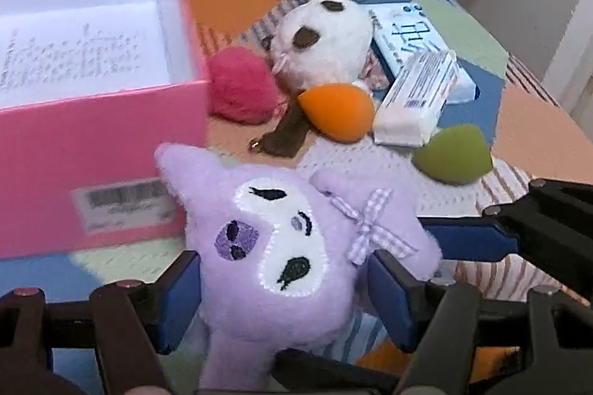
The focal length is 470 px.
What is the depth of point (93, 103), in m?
0.18
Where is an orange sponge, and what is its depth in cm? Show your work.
Location: (341, 111)
Endpoints: (325, 85), (360, 138)
Size in the image = √((360 − 325)² + (138 − 85)²) = 64 px
Physical size ≈ 4.4 cm
Distance from the camera = focal length × physical size ÷ size in the image = 470 × 4.4 ÷ 64 = 32.3 cm
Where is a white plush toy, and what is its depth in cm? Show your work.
Location: (320, 43)
Endpoints: (269, 51), (372, 35)
Size in the image = √((372 − 269)² + (51 − 35)²) = 104 px
Physical size ≈ 7.9 cm
Distance from the camera = focal length × physical size ÷ size in the image = 470 × 7.9 ÷ 104 = 35.7 cm
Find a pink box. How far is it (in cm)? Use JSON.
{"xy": [1, 111], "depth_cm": 16.6}
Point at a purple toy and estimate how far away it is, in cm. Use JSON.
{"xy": [282, 246], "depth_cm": 15.4}
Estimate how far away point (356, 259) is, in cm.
15.7
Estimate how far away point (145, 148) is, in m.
0.20
